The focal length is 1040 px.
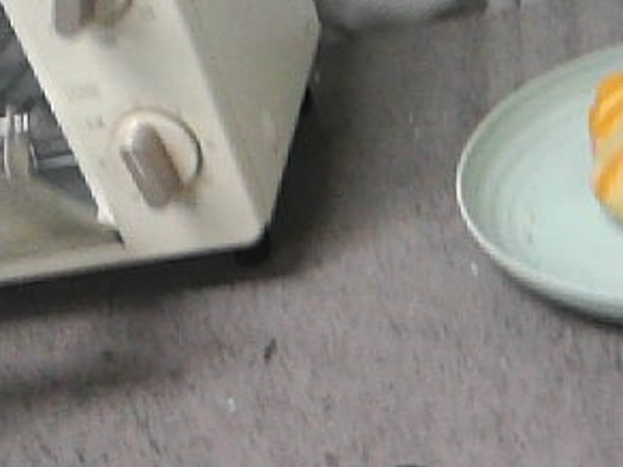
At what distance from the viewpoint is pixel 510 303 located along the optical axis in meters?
0.418

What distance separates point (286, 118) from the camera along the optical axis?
20.51 inches

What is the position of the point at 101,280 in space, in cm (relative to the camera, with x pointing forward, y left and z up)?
(51.8, 10.2, -2.3)

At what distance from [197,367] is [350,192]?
133 millimetres

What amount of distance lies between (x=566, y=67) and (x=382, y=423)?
229mm

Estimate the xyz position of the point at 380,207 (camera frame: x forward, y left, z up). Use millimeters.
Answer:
(507, -34, 12)

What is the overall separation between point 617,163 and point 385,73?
0.235m

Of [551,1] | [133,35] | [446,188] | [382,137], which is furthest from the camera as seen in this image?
[551,1]

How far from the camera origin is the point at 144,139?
42.6cm

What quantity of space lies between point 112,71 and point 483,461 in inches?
8.23

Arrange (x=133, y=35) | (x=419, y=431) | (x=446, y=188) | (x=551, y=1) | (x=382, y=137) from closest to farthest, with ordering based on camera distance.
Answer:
(x=419, y=431) < (x=133, y=35) < (x=446, y=188) < (x=382, y=137) < (x=551, y=1)

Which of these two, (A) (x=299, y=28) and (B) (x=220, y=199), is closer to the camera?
(B) (x=220, y=199)

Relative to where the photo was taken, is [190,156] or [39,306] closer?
[190,156]

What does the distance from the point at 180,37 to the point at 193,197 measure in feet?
0.234

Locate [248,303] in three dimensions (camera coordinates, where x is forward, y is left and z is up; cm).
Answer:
(46.8, 2.8, -3.2)

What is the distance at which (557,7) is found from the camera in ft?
2.109

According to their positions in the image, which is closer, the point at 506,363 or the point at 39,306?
the point at 506,363

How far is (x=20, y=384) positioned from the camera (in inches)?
18.32

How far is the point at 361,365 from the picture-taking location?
16.25 inches

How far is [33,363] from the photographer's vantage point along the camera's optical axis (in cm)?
47.5

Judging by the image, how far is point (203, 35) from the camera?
16.75 inches

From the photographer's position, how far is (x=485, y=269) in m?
0.442

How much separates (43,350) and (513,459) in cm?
23.1
